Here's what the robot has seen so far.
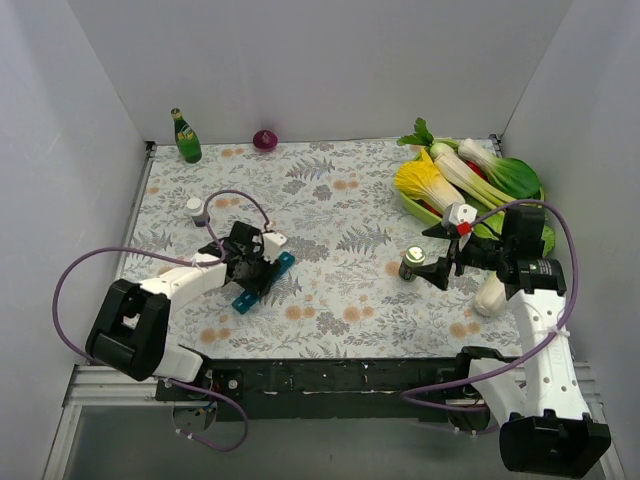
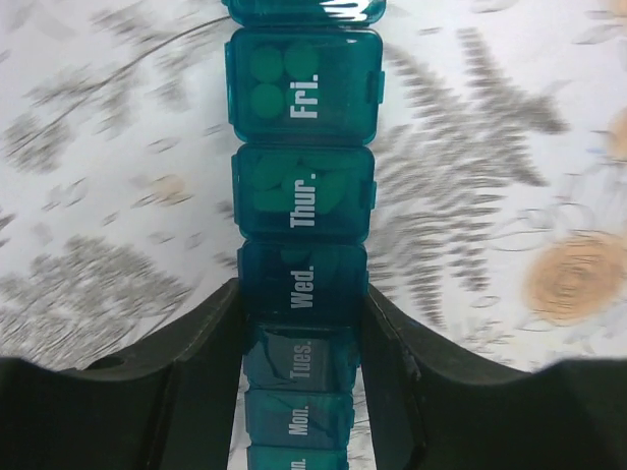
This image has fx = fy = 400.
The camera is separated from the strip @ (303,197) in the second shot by 0.12 m.
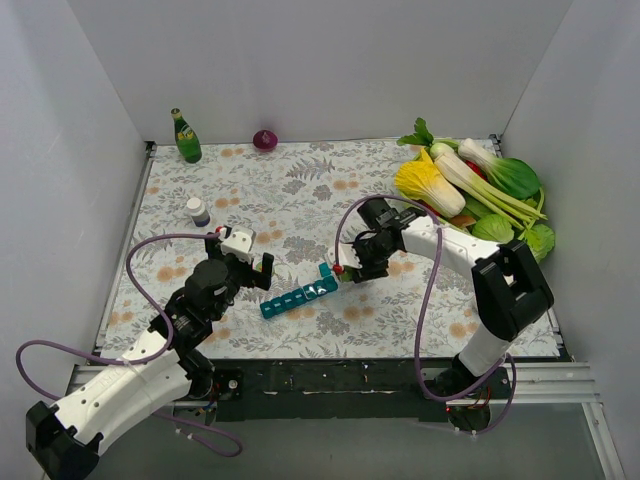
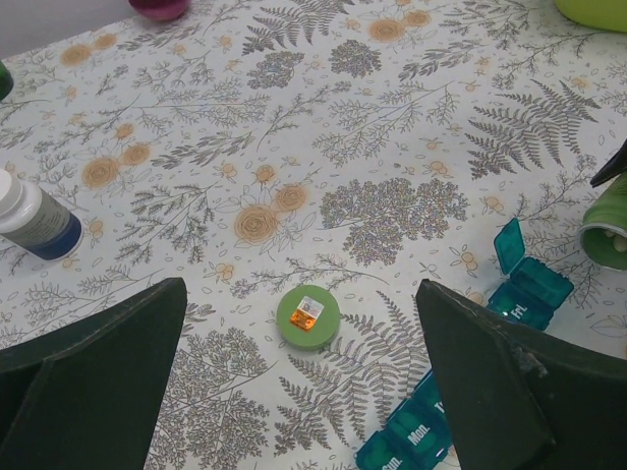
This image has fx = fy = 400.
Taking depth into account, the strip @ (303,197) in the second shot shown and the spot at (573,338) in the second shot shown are 0.14 m apart.
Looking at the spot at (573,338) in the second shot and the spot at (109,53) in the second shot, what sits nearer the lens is the spot at (109,53) in the second shot.
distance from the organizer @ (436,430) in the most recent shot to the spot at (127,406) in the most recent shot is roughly 0.22 m
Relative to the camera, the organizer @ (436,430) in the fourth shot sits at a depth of 0.26 m.
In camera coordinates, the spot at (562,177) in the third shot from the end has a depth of 0.14 m.
